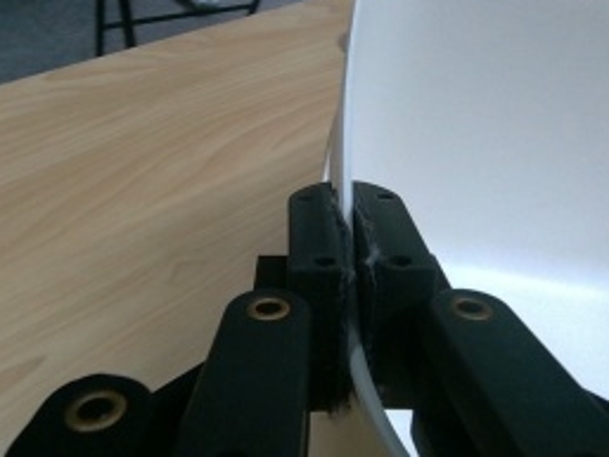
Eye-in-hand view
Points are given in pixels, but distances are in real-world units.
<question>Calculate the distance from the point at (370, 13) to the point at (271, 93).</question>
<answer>18.7 cm</answer>
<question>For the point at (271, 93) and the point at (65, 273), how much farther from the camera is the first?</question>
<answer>11.8 cm</answer>
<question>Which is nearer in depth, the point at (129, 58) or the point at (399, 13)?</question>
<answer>the point at (399, 13)</answer>
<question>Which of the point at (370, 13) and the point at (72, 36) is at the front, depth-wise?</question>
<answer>the point at (370, 13)</answer>
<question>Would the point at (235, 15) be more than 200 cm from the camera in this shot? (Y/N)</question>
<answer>N</answer>
